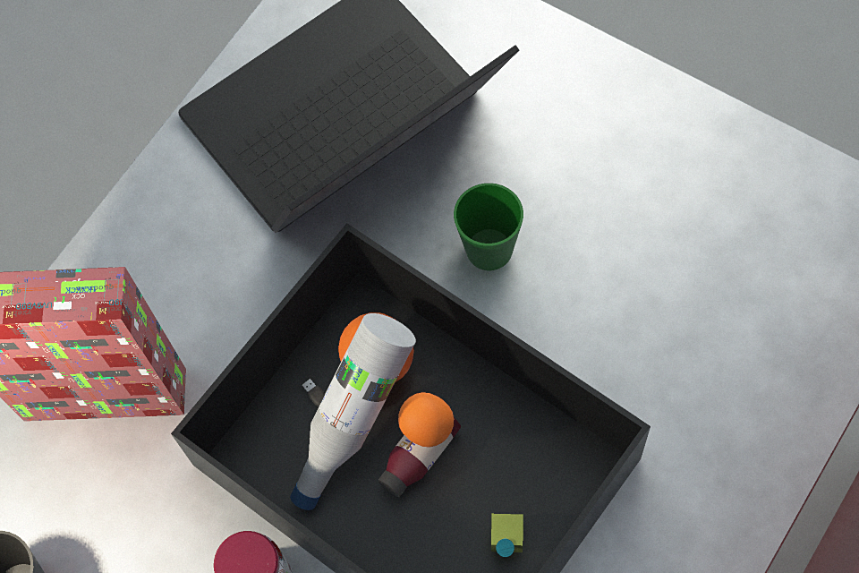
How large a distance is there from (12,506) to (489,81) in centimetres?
75.9

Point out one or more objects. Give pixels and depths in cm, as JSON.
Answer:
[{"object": "box", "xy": [84, 347], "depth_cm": 145.0}, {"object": "bottle", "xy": [352, 402], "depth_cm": 150.8}]

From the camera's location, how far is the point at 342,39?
1827 millimetres

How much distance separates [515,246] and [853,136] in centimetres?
124.6

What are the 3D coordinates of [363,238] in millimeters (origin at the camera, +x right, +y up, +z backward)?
(-72, 53, -1597)

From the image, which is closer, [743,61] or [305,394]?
[305,394]

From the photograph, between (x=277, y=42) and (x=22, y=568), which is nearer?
(x=22, y=568)

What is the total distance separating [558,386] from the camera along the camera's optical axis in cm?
156.5

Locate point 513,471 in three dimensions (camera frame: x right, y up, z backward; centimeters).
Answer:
(9.3, -20.5, -160.6)

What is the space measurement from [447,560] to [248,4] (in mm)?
1635

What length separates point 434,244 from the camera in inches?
67.82

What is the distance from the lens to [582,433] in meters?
1.619

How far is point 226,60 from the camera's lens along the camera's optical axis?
1837 mm

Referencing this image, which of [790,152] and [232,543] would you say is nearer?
[232,543]

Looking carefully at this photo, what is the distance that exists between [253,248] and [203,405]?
0.863 ft

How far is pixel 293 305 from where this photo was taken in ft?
5.221

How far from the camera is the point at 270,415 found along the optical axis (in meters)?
1.646

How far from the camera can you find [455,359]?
1661mm
